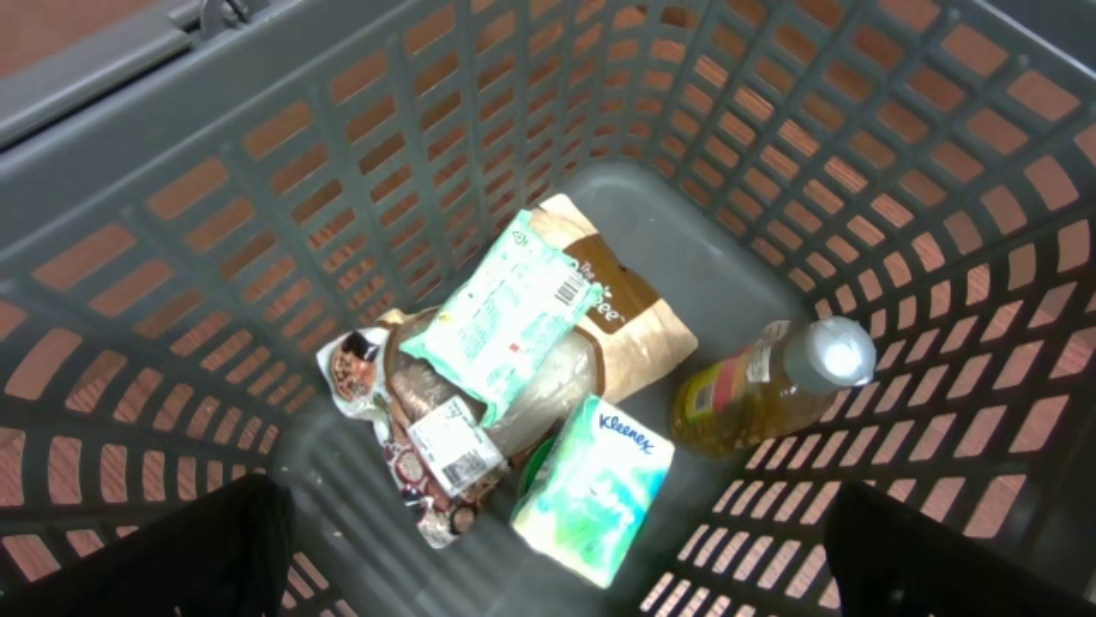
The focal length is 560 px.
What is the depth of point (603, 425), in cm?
26.6
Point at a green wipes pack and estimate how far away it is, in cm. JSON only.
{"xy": [526, 297], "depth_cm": 35.2}
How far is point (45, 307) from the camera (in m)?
0.175
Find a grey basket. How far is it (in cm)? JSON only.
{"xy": [819, 155], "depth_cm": 33.4}
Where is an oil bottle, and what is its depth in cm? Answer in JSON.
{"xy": [747, 401], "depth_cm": 28.1}
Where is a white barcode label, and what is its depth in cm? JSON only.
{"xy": [454, 446], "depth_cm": 33.3}
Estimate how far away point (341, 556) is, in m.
0.335
